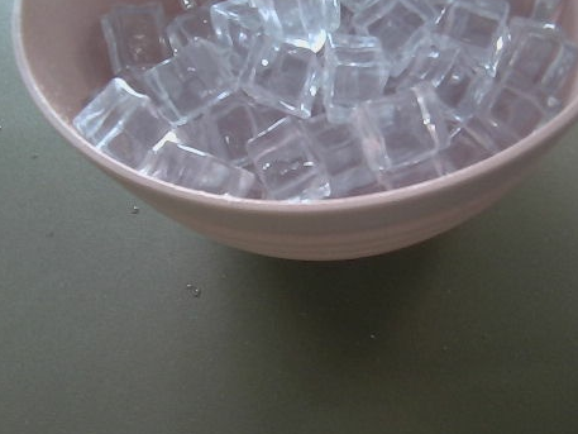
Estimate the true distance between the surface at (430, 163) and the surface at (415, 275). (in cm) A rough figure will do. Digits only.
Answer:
6
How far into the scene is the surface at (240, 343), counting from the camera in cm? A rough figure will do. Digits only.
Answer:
23
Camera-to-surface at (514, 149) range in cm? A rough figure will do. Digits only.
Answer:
15
